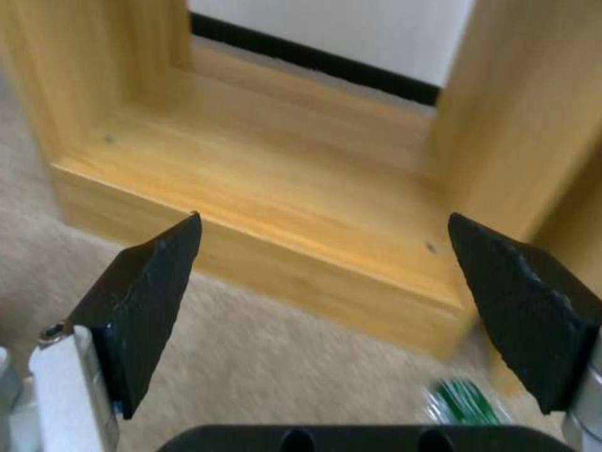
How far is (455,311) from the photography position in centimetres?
37.2

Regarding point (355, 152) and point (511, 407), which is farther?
point (355, 152)

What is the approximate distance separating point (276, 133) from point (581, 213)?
413mm

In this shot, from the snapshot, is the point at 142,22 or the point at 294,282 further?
the point at 142,22

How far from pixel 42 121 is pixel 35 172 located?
0.619ft

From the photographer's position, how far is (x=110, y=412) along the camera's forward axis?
0.232 feet

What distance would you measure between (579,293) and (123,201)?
463mm

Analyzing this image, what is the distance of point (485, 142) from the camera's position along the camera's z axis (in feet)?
1.24

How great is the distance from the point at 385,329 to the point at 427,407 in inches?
3.48

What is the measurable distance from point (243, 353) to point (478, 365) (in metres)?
0.34

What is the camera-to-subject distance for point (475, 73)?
1.474 ft

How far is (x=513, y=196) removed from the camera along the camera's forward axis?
11.90 inches

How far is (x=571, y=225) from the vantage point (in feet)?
1.03

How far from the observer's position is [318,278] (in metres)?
0.40

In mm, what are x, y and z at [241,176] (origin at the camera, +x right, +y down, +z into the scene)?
(-89, -54, 451)

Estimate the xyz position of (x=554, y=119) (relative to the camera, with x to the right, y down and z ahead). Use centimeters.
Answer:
(22.3, -6.9, 26.2)

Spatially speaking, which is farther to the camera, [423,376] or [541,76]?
[423,376]

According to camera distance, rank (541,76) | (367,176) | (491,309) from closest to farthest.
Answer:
(491,309)
(541,76)
(367,176)

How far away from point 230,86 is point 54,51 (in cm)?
27.8

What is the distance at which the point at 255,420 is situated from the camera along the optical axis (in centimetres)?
35.4

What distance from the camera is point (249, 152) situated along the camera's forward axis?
0.49 metres

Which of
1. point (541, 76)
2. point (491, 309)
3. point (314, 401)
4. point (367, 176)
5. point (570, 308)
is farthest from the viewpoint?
point (367, 176)

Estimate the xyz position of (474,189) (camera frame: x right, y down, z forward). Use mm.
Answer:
(222, -34, 385)
